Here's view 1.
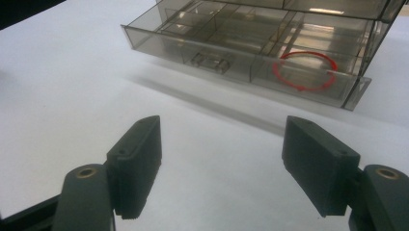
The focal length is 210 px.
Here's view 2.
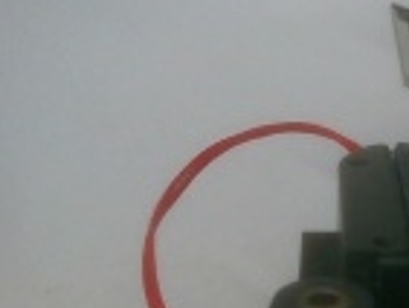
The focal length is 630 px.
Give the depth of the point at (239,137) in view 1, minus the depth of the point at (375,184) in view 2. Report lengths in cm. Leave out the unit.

9.7

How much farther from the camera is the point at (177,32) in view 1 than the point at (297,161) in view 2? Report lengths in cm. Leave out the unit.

5.5

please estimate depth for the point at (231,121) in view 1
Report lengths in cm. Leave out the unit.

20.4

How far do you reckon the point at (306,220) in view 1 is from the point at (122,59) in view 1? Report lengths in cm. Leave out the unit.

28.9

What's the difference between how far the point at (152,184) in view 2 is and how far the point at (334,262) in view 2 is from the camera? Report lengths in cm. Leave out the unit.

13.8

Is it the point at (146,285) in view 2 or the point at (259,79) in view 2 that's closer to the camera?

point at (146,285) in view 2

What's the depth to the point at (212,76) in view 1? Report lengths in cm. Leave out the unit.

25.2

